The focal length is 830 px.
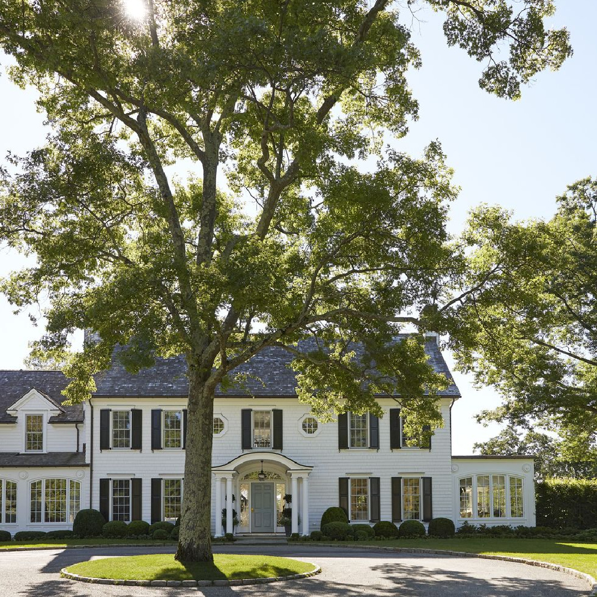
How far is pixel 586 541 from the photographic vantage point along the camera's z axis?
30.0 metres

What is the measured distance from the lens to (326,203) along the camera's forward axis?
677 inches

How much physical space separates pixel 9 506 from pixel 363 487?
13895 mm

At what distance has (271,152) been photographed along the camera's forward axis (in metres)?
21.0

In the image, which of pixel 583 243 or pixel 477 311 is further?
pixel 583 243

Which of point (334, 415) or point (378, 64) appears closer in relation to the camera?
point (378, 64)

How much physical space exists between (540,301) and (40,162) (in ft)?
39.7

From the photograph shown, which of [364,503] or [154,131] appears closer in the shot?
[154,131]

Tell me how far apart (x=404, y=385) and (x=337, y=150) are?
651cm

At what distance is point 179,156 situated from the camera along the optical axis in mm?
22109

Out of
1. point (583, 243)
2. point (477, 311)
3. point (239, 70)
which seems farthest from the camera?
point (583, 243)

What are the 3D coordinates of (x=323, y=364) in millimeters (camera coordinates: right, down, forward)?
(642, 1686, 21203)

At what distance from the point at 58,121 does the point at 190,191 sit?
12.5 ft

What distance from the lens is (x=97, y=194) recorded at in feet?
62.7

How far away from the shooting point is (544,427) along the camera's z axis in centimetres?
3219

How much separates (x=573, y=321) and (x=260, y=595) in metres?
19.9

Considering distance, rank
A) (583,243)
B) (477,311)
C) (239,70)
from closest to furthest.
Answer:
(239,70) → (477,311) → (583,243)

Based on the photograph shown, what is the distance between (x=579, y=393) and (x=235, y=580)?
17.4 meters

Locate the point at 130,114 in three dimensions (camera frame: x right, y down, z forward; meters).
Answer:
(-3.93, -4.29, 19.39)

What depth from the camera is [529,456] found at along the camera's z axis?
33.8 m

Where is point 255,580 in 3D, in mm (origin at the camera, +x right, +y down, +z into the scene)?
(-884, 5736, 16922)

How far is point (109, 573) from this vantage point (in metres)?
17.2

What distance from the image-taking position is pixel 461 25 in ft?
58.7
